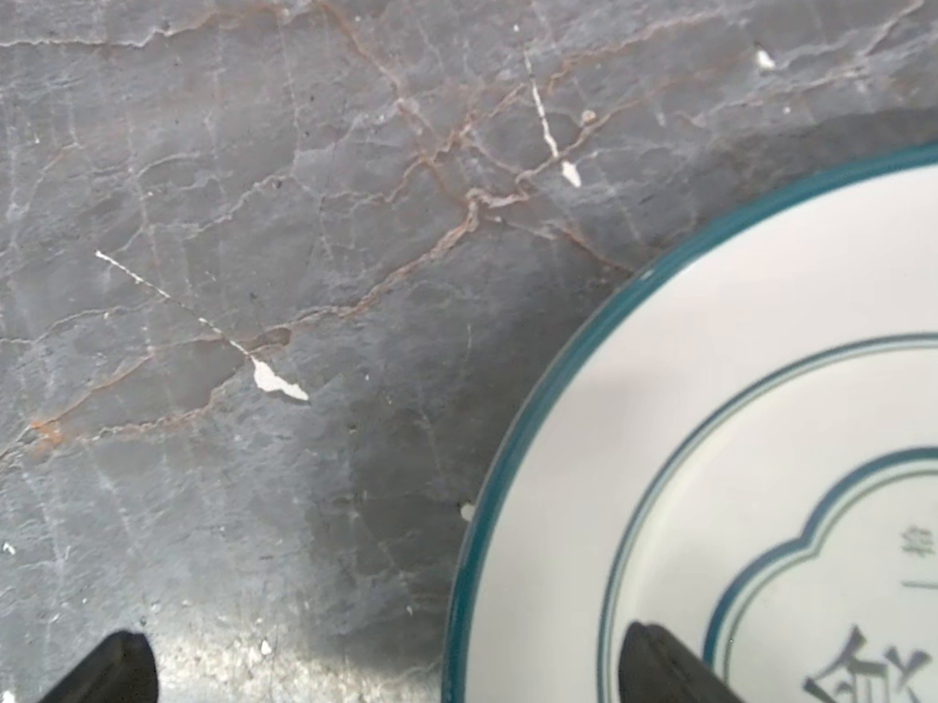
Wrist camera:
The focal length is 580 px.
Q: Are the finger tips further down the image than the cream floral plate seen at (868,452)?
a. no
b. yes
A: b
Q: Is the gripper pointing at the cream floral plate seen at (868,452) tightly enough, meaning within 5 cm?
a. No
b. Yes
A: a
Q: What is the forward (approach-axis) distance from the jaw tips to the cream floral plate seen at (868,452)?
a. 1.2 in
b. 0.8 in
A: a
